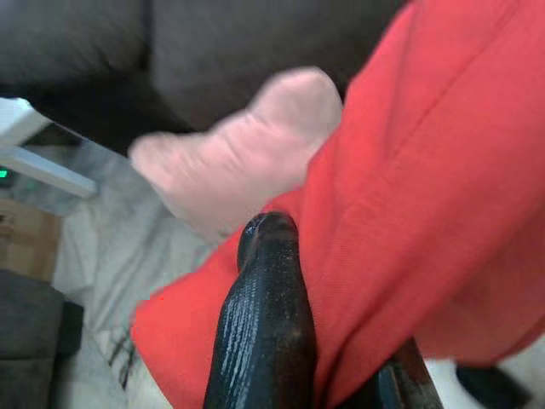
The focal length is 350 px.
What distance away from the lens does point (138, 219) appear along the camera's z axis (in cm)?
100.6

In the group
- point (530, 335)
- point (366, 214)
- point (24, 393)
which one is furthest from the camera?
point (24, 393)

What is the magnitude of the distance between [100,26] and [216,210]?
332 mm

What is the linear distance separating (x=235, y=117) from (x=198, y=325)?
512mm

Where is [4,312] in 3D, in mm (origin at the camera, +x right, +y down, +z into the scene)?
(-627, 252, 791)

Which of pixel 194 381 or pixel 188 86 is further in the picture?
pixel 188 86

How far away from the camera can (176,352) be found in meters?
0.088

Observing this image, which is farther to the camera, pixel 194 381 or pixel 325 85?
pixel 325 85

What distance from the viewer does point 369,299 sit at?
0.056 m

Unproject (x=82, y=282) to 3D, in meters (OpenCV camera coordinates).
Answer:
(-0.573, 0.235, 1.013)

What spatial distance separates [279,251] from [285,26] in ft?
1.557

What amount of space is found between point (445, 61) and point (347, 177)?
0.027m

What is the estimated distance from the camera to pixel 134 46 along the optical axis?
1.633ft

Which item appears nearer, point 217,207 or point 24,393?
point 217,207

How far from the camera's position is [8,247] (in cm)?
98.3

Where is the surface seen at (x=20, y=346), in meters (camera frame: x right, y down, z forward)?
(-0.596, 0.334, 0.797)

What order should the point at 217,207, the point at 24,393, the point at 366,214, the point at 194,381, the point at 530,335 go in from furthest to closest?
the point at 24,393 → the point at 217,207 → the point at 530,335 → the point at 194,381 → the point at 366,214

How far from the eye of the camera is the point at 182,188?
61.4 cm

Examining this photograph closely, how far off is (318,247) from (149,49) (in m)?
0.556

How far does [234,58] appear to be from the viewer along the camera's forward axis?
0.500 meters

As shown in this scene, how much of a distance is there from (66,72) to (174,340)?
1.707ft

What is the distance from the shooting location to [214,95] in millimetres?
546

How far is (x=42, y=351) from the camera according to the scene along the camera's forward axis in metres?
0.831
